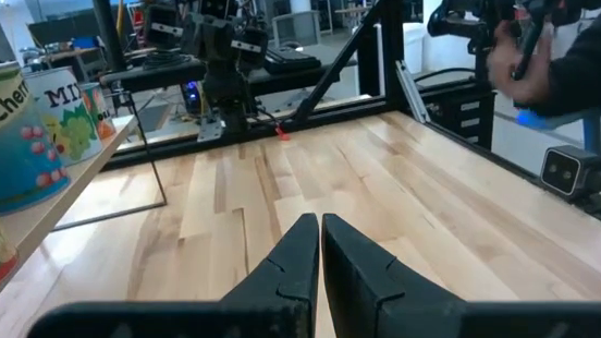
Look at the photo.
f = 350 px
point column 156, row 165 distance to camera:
28 in
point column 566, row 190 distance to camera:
16 in
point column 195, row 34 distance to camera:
20 in
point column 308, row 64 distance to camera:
43 in
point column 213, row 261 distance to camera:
16 in
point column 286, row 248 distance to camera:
3 in
